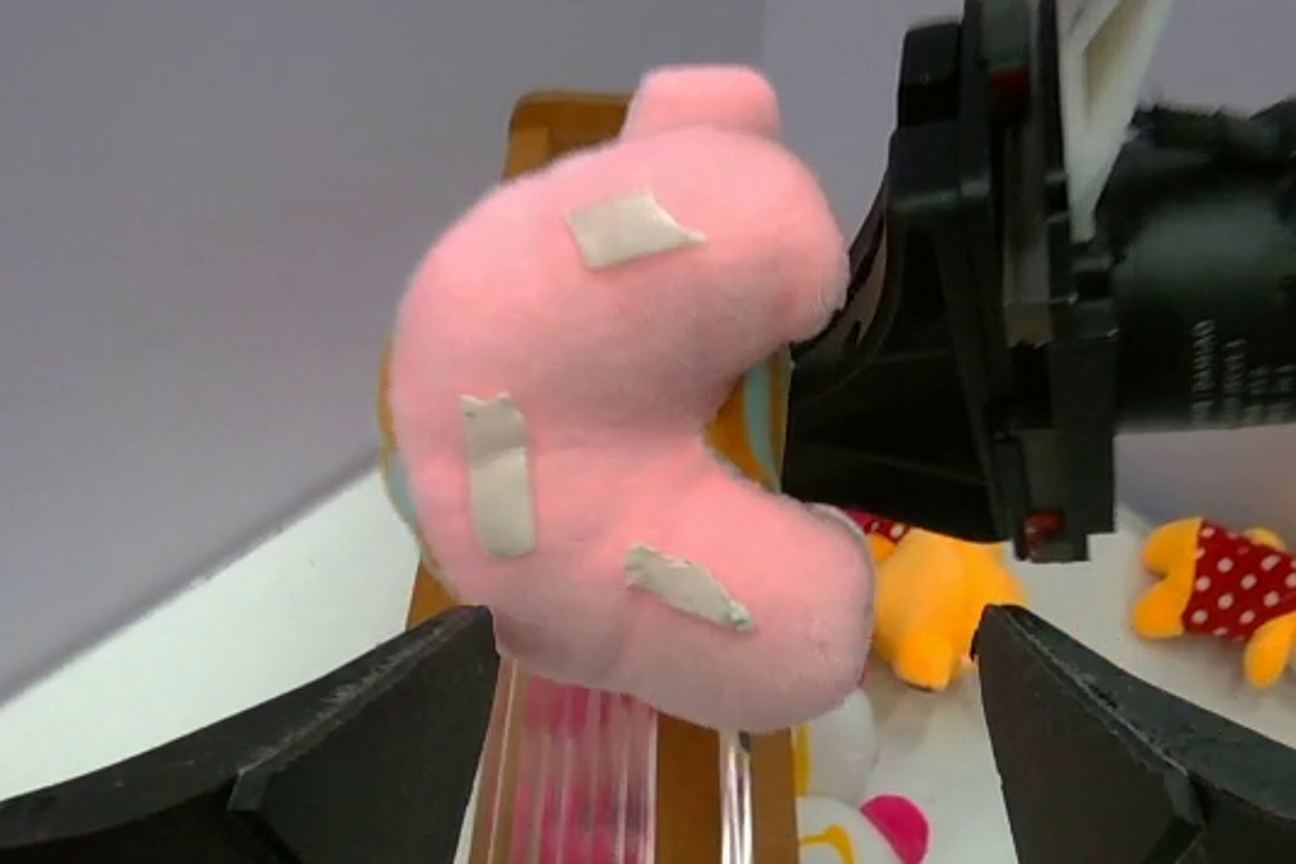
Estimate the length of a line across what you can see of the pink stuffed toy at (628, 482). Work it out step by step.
Physical span ~ 8.5 cm
Edge pixels: (600, 147), (647, 701)
Span in pixels = sqrt((647 - 600)**2 + (701 - 147)**2) = 556 px
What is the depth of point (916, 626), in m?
0.594
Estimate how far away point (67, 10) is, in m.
0.416
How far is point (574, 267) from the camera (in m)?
0.132
